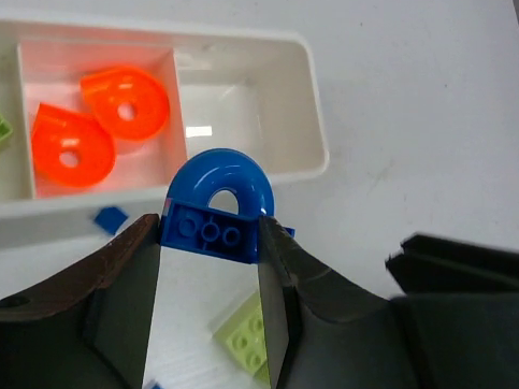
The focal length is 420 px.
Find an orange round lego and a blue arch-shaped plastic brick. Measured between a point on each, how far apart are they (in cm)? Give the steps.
Orange round lego: pixel (127, 98), depth ≈ 25.8 cm
Blue arch-shaped plastic brick: pixel (215, 170), depth ≈ 15.9 cm
Gap across the image ≈ 7.4 cm
Depth gap = 25.8 − 15.9 = 9.9 cm
Distance = √(gap across the image² + depth gap²) = √(7.4² + 9.9²) = 12.4 cm
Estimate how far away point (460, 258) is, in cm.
22.5
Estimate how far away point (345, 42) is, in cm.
38.2
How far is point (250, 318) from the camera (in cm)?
28.1
